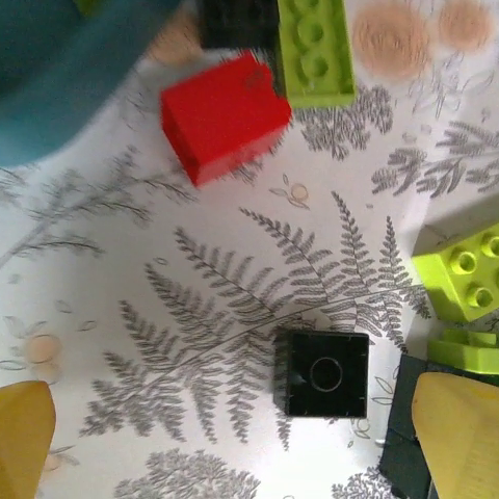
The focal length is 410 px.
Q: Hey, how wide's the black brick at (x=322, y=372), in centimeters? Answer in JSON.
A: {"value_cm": 3.2}
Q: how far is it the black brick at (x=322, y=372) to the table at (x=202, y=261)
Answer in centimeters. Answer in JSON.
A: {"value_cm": 6.5}
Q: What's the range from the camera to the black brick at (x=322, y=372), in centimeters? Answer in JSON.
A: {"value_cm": 15.3}
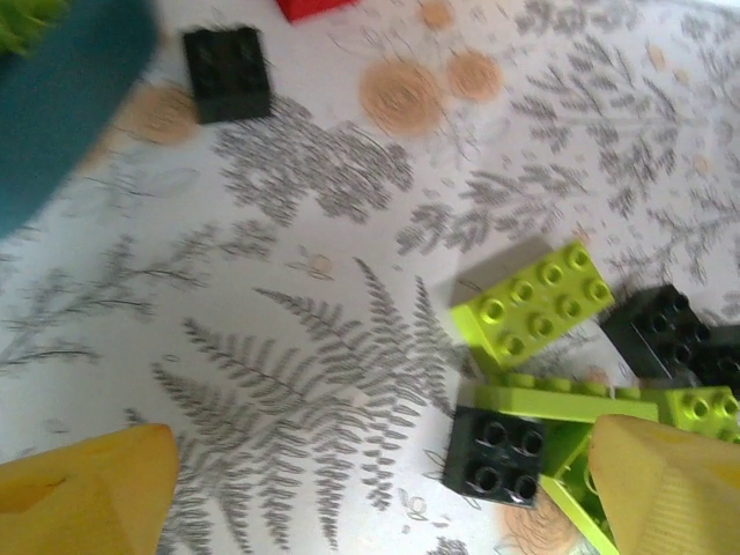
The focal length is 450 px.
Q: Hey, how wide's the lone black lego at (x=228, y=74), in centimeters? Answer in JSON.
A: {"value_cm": 2.9}
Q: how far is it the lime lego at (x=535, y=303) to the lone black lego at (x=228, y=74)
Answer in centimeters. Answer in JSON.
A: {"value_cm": 15.5}
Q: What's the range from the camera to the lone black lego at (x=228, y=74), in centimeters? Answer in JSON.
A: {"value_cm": 17.7}
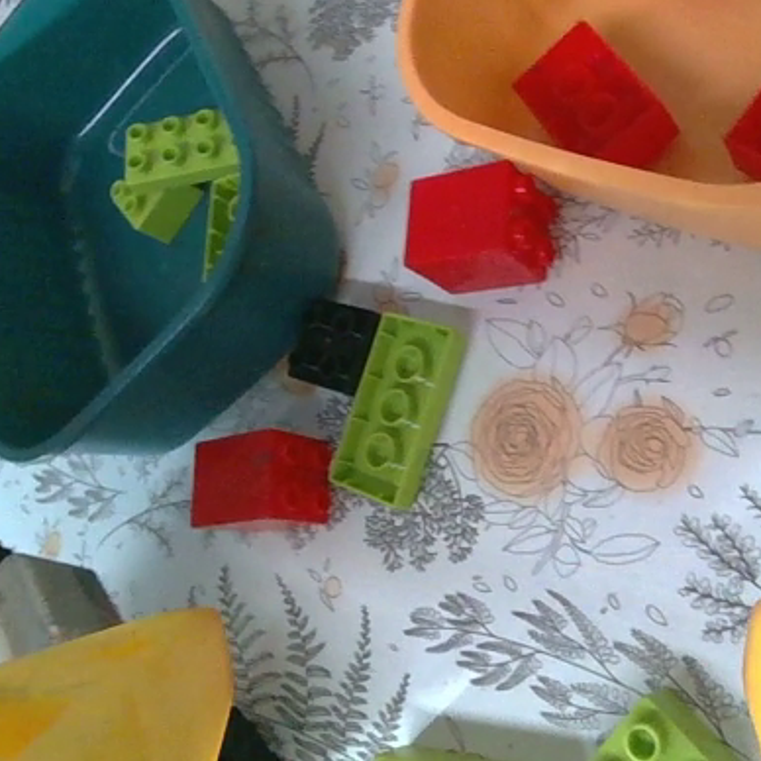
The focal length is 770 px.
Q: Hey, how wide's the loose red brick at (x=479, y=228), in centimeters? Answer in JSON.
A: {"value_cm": 5.0}
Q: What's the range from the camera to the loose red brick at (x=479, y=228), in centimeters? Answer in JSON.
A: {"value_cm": 24.4}
